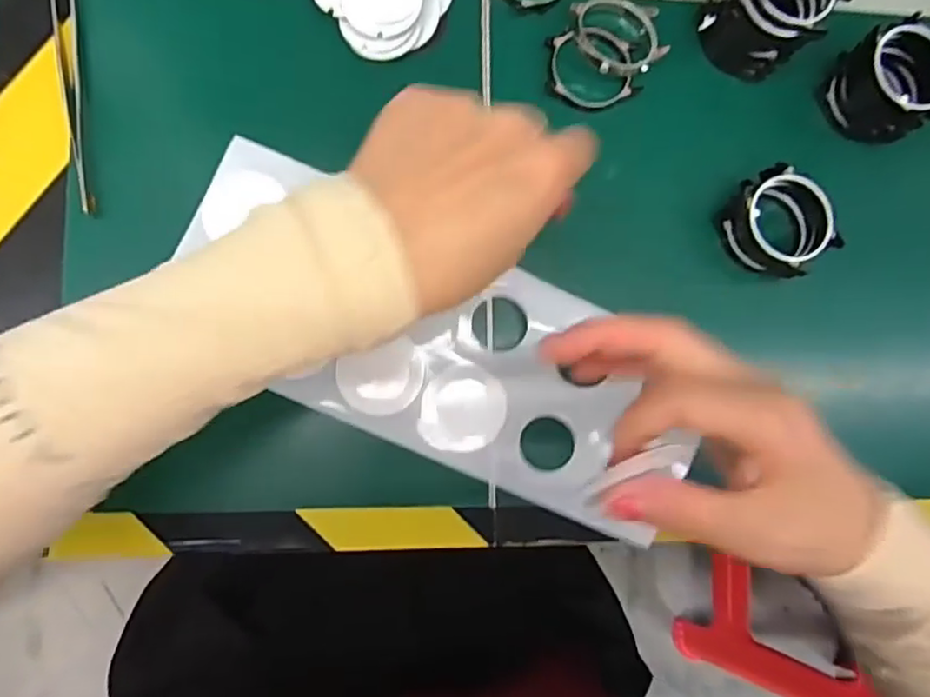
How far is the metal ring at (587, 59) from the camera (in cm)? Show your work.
Edges: (547, 71), (647, 71)
Actual size ≈ 5.4 cm
Size in the image = 647 - 547 = 100 px
Focal length ≈ 640 px
Distance = focal length · actual size / size in the image = 640 · 5.4 / 100 = 34.6 cm
